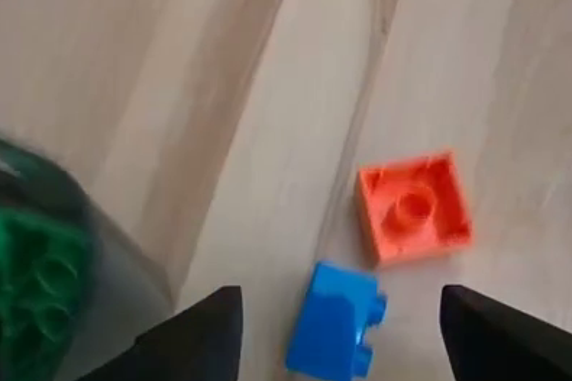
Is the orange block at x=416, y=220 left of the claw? no
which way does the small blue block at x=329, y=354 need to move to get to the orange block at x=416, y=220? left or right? right
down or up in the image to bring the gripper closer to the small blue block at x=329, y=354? down
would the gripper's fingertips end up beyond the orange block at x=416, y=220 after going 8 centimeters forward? yes
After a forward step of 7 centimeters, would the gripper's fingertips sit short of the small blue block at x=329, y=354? no
